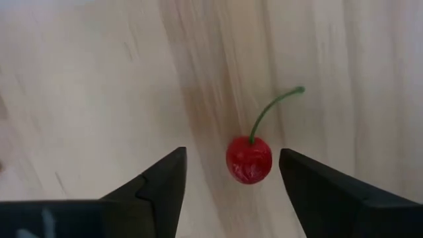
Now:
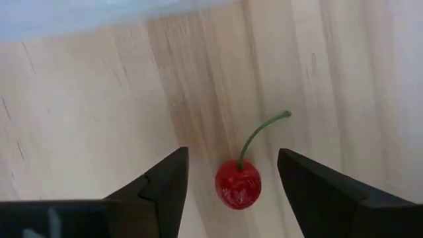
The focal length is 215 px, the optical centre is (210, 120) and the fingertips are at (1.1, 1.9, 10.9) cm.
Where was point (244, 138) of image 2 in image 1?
[255, 114]
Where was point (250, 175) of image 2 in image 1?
[261, 150]
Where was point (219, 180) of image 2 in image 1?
[229, 155]
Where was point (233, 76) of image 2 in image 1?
[245, 47]
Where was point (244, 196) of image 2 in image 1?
[254, 171]
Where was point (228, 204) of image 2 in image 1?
[238, 179]
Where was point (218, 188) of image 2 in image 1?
[229, 163]
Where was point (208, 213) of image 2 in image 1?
[218, 187]
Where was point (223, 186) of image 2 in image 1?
[233, 161]
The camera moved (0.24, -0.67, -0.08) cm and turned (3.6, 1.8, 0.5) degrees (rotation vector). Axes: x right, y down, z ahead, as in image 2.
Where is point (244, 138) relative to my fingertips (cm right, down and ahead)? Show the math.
In image 1: (255, 114)
Lens distortion: small
Without the rotation = (255, 114) rotated by (-3.6, -1.8, -0.5) degrees = (248, 127)
Parallax in y = 127 - 138 = -11 px
Pixels from centre = 127 - 120 = 7 px
Depth = (focal length * move down - pixels from centre * move ahead) / parallax = (215 * (-0.67) - 7 * (-0.08)) / (-11) = (-144.05 - (-0.56)) / (-11) = -143.49 / (-11) = 13.0 cm
Right of the camera = (x - centre x) * depth / focal length = (244 - 210) * 13.0 / 215 = 2.1 cm
Down from the camera = (y - centre y) * depth / focal length = (138 - 120) * 13.0 / 215 = 1.1 cm
Offset = (right, down, depth) - fingertips = (2.1, 1.1, 13.0) - (1.1, 1.9, 10.9) = (1.0, -0.8, 2.1) cm
If I closed now, would that point be between the fingertips? no
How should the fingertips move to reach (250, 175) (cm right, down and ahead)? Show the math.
In image 1: (261, 150)
Lens distortion: small
Without the rotation = (261, 150) rotated by (-3.6, -1.8, -0.5) degrees = (255, 163)
Parallax in y = 163 - 175 = -12 px
Pixels from centre = 163 - 120 = 43 px
Depth = (focal length * move down - pixels from centre * move ahead) / parallax = (215 * (-0.67) - 43 * (-0.08)) / (-12) = (-144.05 - (-3.44)) / (-12) = -140.61 / (-12) = 11.7 cm
Right of the camera = (x - centre x) * depth / focal length = (250 - 210) * 11.7 / 215 = 2.2 cm
Down from the camera = (y - centre y) * depth / focal length = (175 - 120) * 11.7 / 215 = 3.0 cm
Offset = (right, down, depth) - fingertips = (2.2, 3.0, 11.7) - (1.1, 1.9, 10.9) = (1.1, 1.1, 0.8) cm
If I closed now, would that point be between the fingertips? maybe
